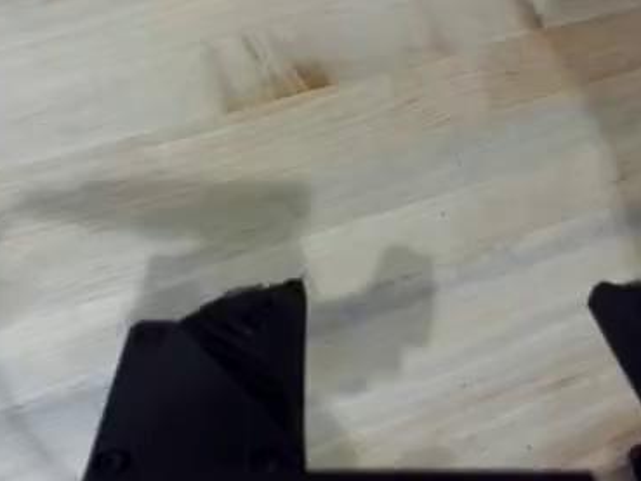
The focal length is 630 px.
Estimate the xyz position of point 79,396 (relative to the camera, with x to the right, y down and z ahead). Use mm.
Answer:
(-151, 98, 390)

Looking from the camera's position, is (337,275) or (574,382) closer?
(337,275)

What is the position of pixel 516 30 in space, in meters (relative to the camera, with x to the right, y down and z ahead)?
(0.139, -0.149, 0.456)

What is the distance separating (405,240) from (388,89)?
10.4 centimetres

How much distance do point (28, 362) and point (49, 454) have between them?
59 millimetres

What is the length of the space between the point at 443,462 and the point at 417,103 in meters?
0.25

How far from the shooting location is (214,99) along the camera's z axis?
1.337 feet

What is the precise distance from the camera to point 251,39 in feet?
1.35

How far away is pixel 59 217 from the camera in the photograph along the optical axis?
1.269 ft

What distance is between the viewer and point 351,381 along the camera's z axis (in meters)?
0.43

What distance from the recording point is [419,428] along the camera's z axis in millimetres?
442

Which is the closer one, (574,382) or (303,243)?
(303,243)

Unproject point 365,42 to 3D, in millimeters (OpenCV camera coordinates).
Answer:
(30, -134, 430)

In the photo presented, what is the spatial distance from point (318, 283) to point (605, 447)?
0.25 meters

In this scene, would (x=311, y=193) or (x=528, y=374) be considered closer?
(x=311, y=193)

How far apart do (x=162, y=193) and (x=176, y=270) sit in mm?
49

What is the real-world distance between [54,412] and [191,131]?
0.642 ft

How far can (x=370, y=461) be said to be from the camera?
436 mm

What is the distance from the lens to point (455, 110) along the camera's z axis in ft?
1.46

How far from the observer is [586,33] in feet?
1.54

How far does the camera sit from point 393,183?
0.44 metres
